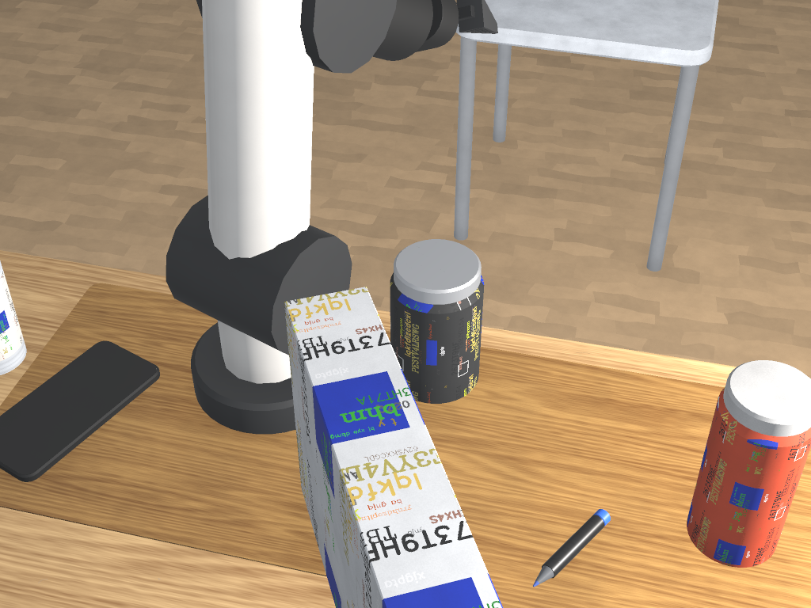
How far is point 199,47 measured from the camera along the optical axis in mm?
2810

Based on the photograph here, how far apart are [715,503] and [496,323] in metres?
1.225

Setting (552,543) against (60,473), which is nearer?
(552,543)

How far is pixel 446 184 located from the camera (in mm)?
2329

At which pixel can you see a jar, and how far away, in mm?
(751,463), 725 mm

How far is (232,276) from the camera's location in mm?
823

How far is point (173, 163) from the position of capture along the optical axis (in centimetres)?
239.3

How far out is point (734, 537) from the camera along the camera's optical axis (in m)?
0.773

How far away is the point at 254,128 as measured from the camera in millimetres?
761

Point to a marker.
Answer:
(573, 546)

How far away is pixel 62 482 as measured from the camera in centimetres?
86.1

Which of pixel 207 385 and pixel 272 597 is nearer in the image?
pixel 272 597

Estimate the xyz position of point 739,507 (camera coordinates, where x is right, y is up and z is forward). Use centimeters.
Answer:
(22.9, -14.0, 75.4)

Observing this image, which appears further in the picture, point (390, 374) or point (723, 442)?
point (723, 442)

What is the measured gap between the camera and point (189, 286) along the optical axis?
84.9cm

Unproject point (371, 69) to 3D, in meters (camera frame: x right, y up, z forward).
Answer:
(-0.085, 0.581, 2.723)

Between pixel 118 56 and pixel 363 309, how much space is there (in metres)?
2.250

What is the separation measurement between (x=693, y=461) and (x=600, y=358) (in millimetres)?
135

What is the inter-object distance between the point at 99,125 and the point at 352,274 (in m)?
0.812
